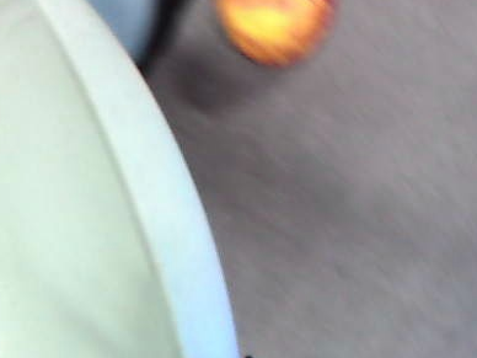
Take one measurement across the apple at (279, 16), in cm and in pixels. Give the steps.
True span ≈ 6.6 cm
Opposite edges: (219, 16), (332, 16)
Span in pixels = 332 - 219 = 113 px
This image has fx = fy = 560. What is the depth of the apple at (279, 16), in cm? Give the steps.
Depth = focal length × true span / span in pixels = 560 × 6.6 / 113 = 32.7 cm
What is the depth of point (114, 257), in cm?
16.3
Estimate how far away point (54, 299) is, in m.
0.201
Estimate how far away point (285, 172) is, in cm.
36.5
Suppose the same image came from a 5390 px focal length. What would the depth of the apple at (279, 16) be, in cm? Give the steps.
Depth = focal length × true span / span in pixels = 5390 × 6.6 / 113 = 314.8 cm
